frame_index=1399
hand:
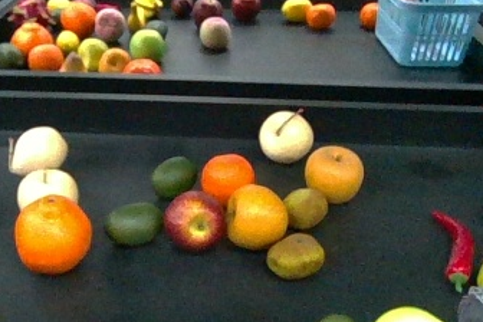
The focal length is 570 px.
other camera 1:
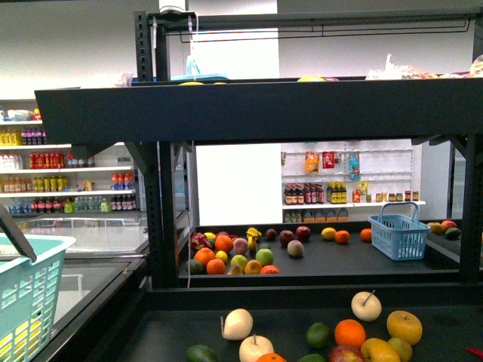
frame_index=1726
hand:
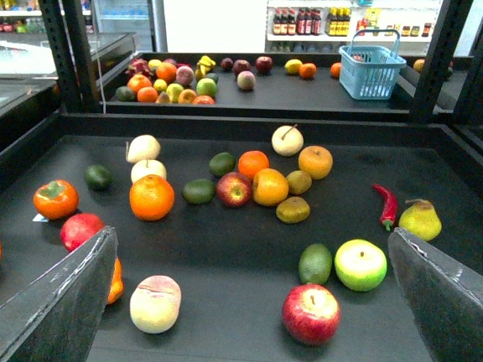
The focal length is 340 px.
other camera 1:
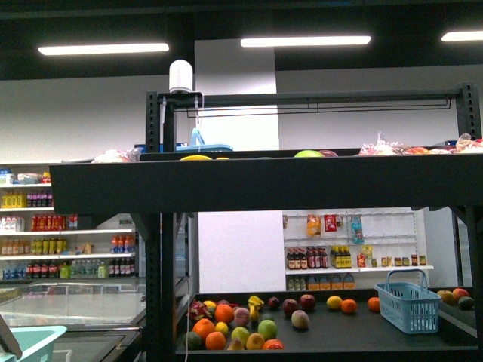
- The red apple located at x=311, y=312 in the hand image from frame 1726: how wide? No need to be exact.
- About 0.08 m
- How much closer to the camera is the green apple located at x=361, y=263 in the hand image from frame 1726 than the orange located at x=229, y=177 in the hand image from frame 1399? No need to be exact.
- 0.28 m
